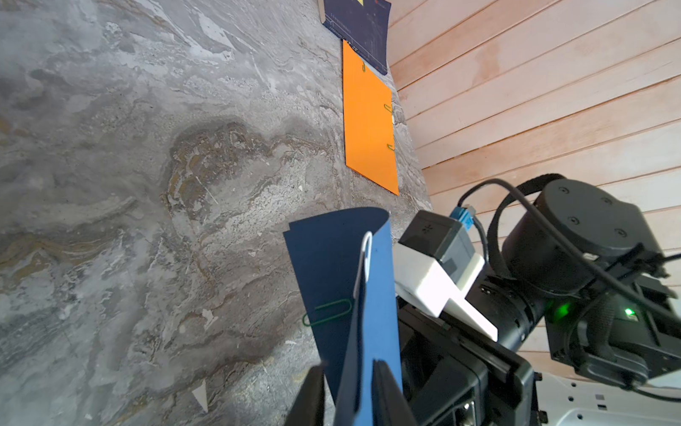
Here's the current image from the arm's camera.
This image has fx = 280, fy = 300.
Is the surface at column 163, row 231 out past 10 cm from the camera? Yes
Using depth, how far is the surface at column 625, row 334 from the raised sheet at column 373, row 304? Approx. 23.4 cm
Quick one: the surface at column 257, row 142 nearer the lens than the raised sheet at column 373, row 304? No
